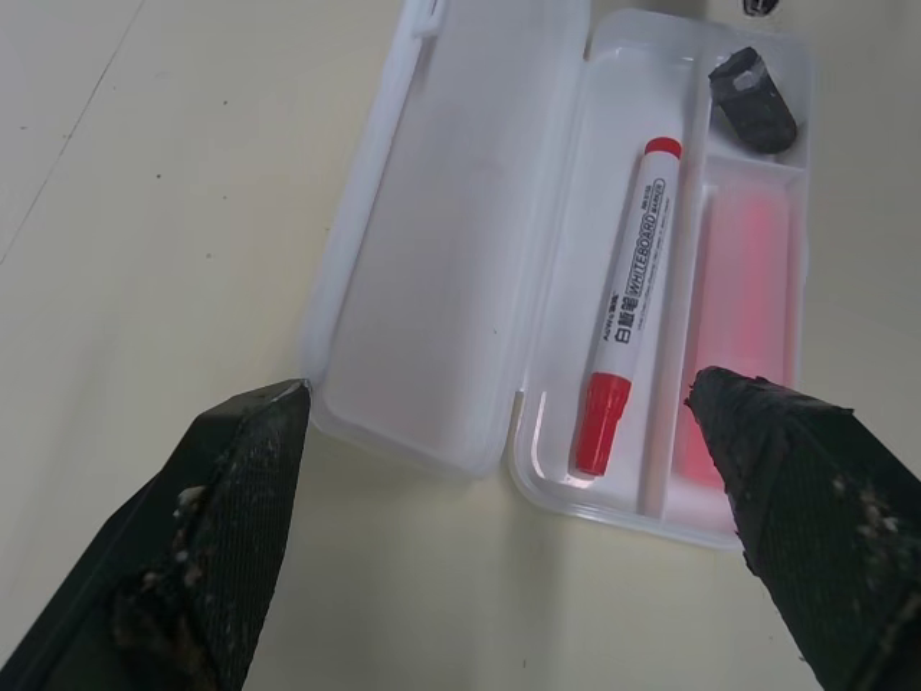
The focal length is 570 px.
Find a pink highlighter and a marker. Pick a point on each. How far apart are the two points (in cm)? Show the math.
Pink highlighter: at (746, 244), depth ~ 21.4 cm
Marker: at (648, 229), depth ~ 20.2 cm
Difference in the image plane ~ 4.1 cm
Depth difference = 21.4 - 20.2 = 1.2 cm
Total distance = sqrt(difference in the image plane**2 + depth difference**2) = sqrt(4.1**2 + 1.2**2) = 4.3 cm
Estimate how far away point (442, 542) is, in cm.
19.3
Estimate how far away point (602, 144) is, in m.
0.234
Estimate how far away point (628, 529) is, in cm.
19.5
